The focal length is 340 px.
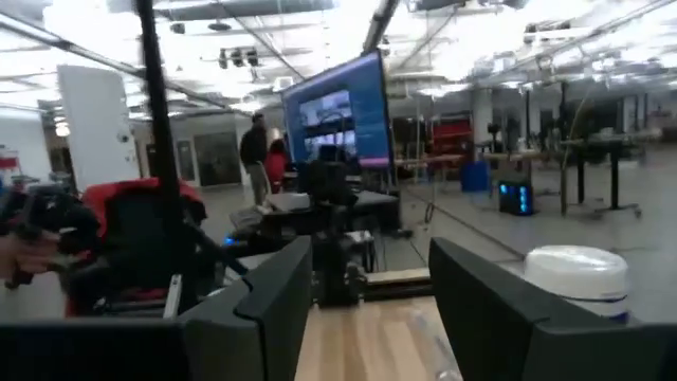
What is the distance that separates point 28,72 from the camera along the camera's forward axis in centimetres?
403.0

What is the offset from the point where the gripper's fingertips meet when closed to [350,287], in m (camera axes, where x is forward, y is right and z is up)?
(0.712, 0.018, -0.211)

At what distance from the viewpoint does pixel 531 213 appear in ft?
15.81

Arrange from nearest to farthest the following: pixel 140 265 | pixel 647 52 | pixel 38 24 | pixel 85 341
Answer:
1. pixel 85 341
2. pixel 140 265
3. pixel 38 24
4. pixel 647 52

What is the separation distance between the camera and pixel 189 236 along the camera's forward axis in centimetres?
79.2

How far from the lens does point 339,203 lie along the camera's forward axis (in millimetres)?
778

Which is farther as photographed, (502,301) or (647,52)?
(647,52)

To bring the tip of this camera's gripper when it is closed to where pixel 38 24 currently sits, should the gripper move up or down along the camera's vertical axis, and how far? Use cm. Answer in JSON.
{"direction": "up", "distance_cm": 161.6}

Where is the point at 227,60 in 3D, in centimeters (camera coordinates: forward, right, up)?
(486.2, -157.6, 185.7)

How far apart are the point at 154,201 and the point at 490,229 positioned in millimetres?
3824

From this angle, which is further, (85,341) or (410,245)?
(410,245)

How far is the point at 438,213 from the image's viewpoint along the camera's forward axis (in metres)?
5.28

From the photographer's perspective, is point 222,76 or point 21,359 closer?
point 21,359

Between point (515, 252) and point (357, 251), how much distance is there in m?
3.12

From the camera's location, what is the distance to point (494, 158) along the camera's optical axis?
5637mm

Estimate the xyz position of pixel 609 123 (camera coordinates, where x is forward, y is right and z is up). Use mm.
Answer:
(4221, 3368, 846)

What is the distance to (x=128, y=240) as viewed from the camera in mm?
1675

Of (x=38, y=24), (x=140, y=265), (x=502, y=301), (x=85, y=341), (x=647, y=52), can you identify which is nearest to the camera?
(x=85, y=341)

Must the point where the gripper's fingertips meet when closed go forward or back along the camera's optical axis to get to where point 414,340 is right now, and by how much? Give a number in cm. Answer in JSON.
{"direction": "forward", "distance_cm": 53.8}

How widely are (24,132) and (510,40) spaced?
6.89m

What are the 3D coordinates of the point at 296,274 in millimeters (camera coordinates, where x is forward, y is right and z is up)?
(81, -10, -20)

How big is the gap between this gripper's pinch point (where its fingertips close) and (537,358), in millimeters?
58

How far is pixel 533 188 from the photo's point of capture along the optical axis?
5.08 m

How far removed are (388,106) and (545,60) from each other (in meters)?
5.08

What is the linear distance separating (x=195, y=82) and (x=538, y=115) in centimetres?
510.9

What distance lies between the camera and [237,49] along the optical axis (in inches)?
190.67

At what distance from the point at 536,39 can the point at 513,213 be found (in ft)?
8.45
